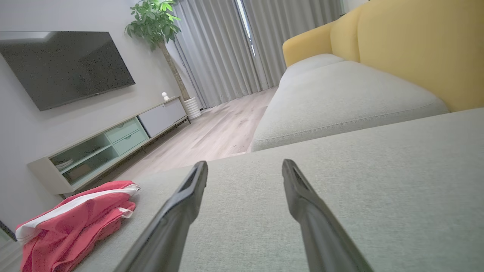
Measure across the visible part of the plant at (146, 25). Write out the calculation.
Actual size: about 67.8 cm
Endpoints: (127, 25), (175, 25)
Apparent size = 175 - 127 = 48 px
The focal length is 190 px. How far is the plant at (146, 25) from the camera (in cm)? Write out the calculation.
Distance = focal length * actual size / apparent size = 190 * 67.8 / 48 = 268.4 cm
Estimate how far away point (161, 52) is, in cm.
329.1
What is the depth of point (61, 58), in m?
1.835
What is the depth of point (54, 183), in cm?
158.8
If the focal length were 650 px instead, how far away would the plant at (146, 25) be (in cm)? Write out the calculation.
Distance = focal length * actual size / apparent size = 650 * 67.8 / 48 = 918.1 cm
